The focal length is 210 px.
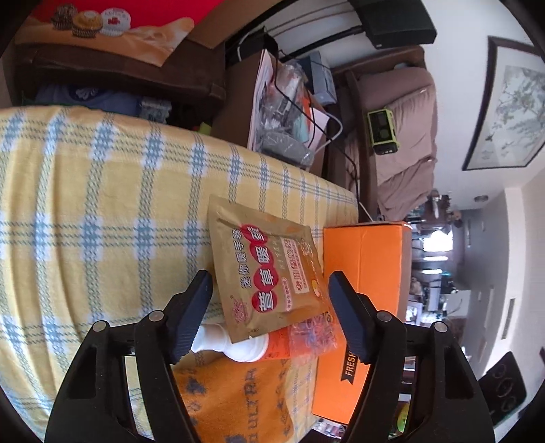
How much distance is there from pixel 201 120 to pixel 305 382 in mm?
515

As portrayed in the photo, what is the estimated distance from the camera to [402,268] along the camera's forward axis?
0.595 ft

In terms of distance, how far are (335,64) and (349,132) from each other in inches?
15.23

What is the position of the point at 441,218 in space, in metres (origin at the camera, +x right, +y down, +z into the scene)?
(2.476, -0.042, 2.370)

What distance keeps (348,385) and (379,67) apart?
38.95 inches

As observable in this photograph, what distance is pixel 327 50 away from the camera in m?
0.62

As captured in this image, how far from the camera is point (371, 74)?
0.65 metres

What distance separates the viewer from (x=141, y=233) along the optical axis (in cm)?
9.2

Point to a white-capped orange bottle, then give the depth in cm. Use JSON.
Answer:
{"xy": [252, 348], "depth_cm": 10.6}

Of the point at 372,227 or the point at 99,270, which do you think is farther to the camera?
the point at 372,227

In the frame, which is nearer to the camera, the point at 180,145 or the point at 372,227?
the point at 180,145

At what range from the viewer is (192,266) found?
0.12 meters

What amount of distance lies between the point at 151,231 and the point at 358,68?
92.4 cm

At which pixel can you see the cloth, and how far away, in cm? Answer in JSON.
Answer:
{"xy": [101, 211], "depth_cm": 7.5}

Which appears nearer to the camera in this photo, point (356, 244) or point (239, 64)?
point (356, 244)

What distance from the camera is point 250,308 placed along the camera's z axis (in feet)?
0.37

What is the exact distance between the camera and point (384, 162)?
827 mm

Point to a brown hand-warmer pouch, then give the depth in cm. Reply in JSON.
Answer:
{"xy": [269, 269], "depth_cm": 14.0}

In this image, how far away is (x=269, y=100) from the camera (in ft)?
1.25

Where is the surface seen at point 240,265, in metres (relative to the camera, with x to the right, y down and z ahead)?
(-0.019, 0.026, 0.123)

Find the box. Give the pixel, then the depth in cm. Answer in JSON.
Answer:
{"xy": [364, 269], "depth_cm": 20.4}
